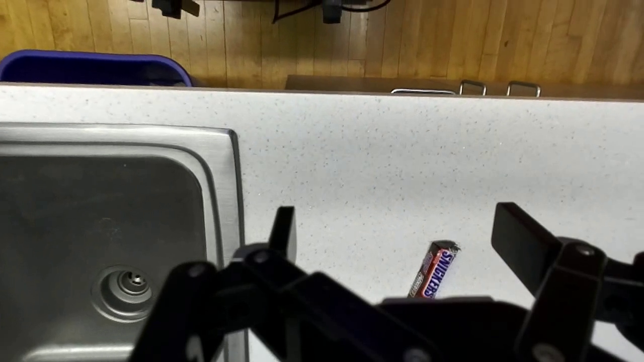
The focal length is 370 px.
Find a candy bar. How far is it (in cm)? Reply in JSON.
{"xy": [434, 272], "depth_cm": 49.2}
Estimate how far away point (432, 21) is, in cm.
123.6
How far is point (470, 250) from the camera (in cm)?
51.3
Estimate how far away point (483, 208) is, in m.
0.493
